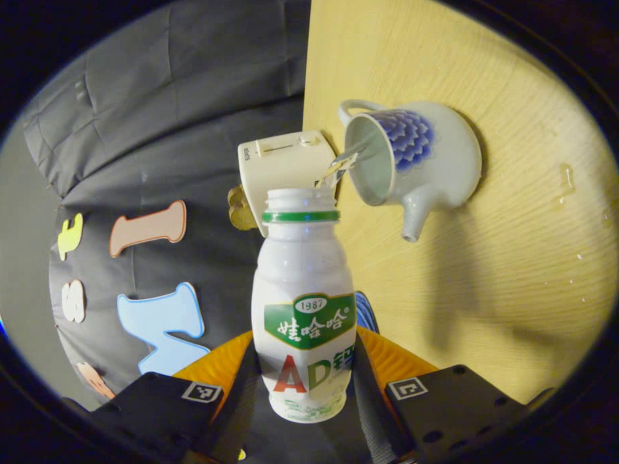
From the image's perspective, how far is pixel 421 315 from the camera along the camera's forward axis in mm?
227

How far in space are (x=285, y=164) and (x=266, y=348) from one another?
30.8cm

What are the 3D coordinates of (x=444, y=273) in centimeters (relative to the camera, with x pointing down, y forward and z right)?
(4.5, 17.9, 13.4)

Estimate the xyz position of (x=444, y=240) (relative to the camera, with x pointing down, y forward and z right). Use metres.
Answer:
(0.008, 0.174, 0.127)

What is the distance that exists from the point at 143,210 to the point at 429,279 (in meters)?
0.77

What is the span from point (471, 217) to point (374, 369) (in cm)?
14.0

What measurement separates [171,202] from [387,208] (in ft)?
1.99

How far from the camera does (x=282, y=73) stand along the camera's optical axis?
0.60 m

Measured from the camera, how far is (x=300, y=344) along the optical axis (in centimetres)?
8.7

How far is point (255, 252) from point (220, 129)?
1.847 feet

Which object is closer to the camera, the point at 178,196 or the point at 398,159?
the point at 398,159

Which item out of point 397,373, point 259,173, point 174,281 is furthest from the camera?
point 174,281

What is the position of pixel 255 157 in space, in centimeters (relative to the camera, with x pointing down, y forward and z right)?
(-14.2, 33.5, -8.9)

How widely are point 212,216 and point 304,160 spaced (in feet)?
1.12

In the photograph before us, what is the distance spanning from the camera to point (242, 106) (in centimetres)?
69.5

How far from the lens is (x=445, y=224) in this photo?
16.8cm

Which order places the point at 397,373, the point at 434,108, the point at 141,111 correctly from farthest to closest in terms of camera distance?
the point at 141,111 > the point at 434,108 > the point at 397,373

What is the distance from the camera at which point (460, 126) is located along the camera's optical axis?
0.319 ft

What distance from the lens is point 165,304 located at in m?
0.45

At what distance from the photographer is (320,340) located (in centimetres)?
9.0

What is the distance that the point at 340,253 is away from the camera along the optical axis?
3.93 inches

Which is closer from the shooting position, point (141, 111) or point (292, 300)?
point (292, 300)

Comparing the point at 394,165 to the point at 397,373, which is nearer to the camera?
the point at 397,373
